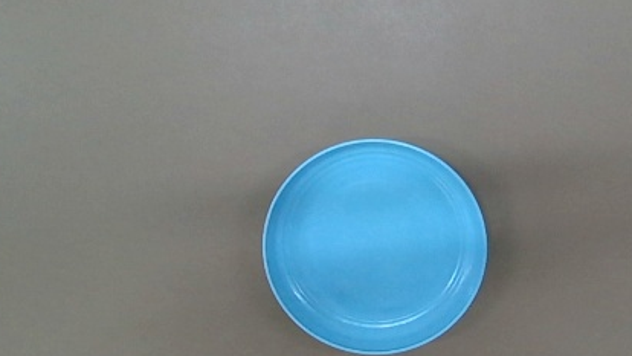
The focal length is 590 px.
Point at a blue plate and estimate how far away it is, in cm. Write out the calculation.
Pixel: (373, 233)
Edge pixels: (263, 246), (486, 246)
Size in the image = 486 - 263 = 223 px
Actual size ≈ 19.7 cm
Depth = focal length * actual size / size in the image = 590 * 19.7 / 223 = 52.1 cm
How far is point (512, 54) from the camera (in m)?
0.518
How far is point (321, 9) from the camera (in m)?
0.511
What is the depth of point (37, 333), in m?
0.559
